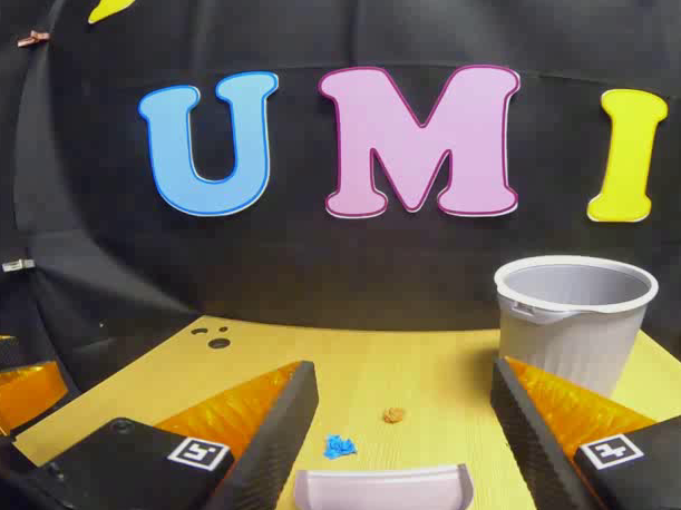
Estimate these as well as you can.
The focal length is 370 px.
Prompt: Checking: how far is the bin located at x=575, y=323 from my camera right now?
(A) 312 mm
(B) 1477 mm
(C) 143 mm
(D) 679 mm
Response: (A) 312 mm

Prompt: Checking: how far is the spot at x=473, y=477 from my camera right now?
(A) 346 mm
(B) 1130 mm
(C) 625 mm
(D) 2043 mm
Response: (A) 346 mm

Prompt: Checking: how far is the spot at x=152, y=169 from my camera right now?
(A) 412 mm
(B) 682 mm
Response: (B) 682 mm

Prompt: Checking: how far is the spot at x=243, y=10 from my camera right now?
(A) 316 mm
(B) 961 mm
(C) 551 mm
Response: (C) 551 mm

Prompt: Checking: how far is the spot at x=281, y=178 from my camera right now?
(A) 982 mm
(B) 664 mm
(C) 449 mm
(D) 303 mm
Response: (B) 664 mm

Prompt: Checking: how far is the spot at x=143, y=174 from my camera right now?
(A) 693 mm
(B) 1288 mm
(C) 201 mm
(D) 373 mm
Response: (A) 693 mm

